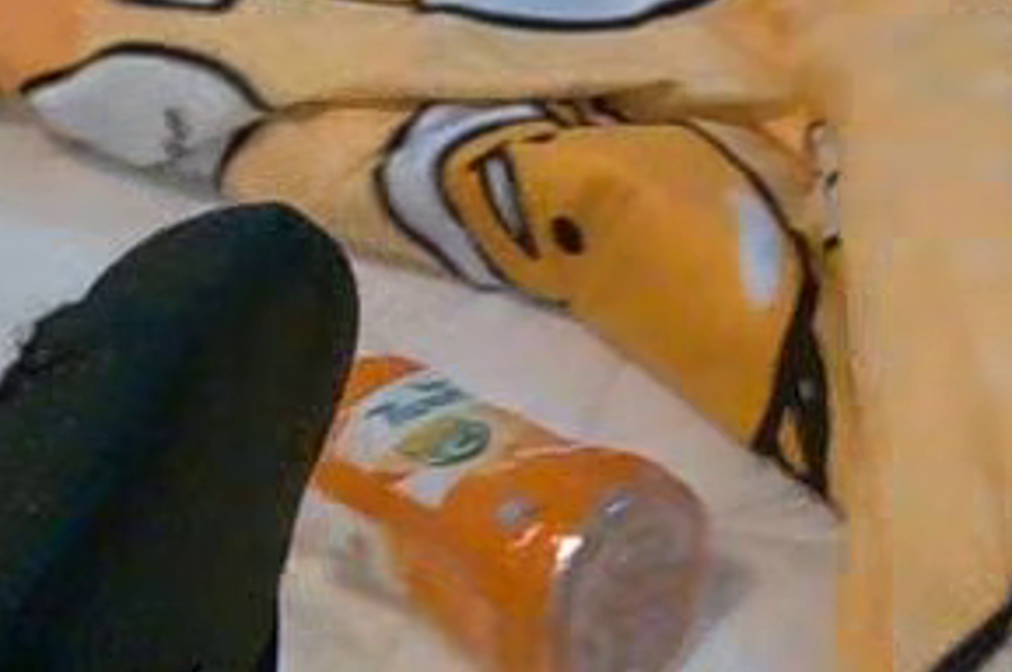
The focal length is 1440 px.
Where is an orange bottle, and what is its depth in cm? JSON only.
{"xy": [513, 526], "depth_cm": 28.2}
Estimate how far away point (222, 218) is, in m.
0.096
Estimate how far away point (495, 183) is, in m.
0.416
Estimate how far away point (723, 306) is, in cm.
37.2
